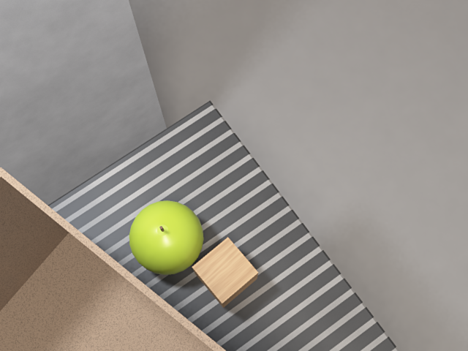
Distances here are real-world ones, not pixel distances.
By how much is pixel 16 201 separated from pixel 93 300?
140 mm

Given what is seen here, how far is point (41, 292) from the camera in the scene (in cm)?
53.5

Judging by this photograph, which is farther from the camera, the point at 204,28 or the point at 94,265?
the point at 204,28

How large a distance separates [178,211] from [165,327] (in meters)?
0.102

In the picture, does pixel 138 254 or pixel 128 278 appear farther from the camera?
pixel 138 254

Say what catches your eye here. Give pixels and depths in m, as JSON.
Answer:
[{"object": "cube", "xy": [225, 272], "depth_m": 0.504}]

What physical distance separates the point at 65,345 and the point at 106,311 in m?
0.043

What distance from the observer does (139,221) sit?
1.658 feet

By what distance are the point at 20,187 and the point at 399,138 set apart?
3.262 ft

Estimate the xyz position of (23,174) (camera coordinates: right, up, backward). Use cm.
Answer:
(-30.6, 0.2, -90.0)

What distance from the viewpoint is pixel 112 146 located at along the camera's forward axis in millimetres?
1009

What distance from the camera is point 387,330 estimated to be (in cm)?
114.9

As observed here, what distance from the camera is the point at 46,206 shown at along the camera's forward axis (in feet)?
1.263

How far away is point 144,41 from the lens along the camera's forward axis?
133.0cm

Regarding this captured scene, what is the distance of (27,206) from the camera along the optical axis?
0.449 m

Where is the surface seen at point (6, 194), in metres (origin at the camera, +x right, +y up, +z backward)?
(-0.151, -0.013, -0.413)

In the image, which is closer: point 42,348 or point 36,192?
point 42,348

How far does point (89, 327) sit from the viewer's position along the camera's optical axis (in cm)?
52.6
